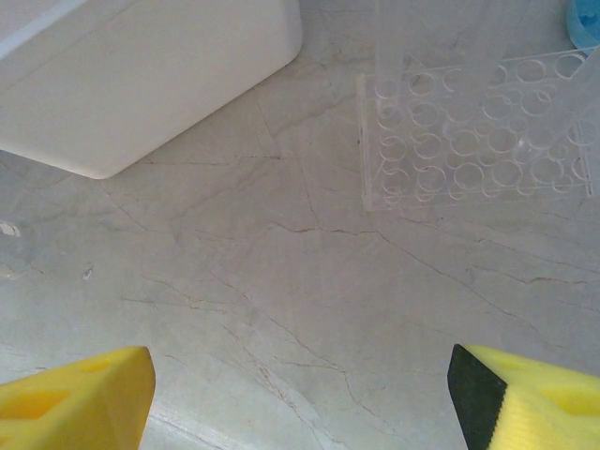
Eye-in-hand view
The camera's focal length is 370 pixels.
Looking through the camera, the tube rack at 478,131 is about 9.0 inches away.
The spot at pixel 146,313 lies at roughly 9.8 inches from the camera.
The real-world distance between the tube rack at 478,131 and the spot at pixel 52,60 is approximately 9.1 inches.
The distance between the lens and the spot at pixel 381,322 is 8.6 inches.
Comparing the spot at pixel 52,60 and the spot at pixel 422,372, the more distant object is the spot at pixel 422,372.
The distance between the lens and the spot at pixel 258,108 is 10.3 inches.
